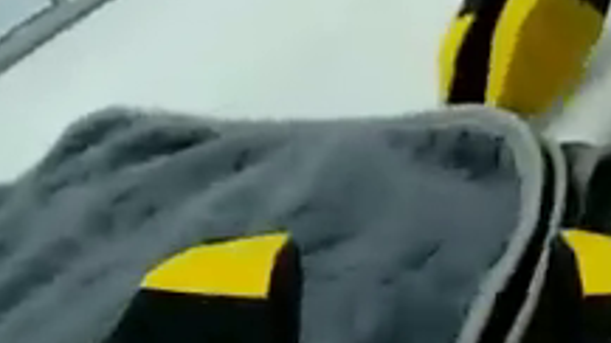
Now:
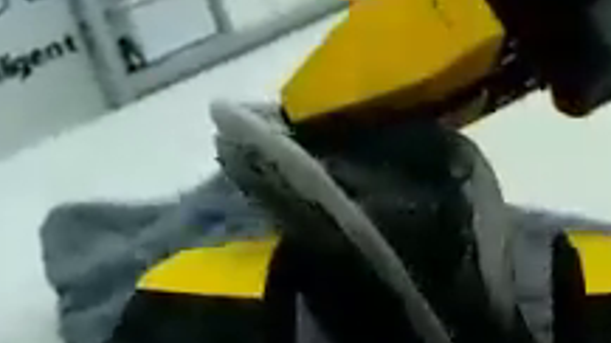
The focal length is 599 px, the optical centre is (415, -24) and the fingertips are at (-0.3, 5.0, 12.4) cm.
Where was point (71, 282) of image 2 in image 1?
out of view
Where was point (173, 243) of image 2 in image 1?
[30, 224]
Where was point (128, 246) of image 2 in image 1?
out of view
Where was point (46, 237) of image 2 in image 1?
out of view
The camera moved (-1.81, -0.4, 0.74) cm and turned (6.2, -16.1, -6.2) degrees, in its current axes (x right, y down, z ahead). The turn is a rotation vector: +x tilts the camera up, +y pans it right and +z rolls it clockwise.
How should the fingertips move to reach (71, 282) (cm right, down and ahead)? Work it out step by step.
In image 1: out of view, so can't triangulate
Depth ~ 23.0 cm
Right of the camera ~ -16.9 cm
Down from the camera ~ 15.1 cm
Offset = (right, down, depth) - fingertips = (-16.9, 15.1, 23.0) - (-0.3, 5.0, 12.4) = (-16.6, 10.1, 10.6) cm
Between the fingers? no
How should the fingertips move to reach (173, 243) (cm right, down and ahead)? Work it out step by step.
In image 1: (30, 224)
Lens distortion: too large to triangulate
Depth ~ 25.4 cm
Right of the camera ~ -11.8 cm
Down from the camera ~ 13.1 cm
Offset = (right, down, depth) - fingertips = (-11.8, 13.1, 25.4) - (-0.3, 5.0, 12.4) = (-11.5, 8.1, 13.0) cm
Between the fingers? no
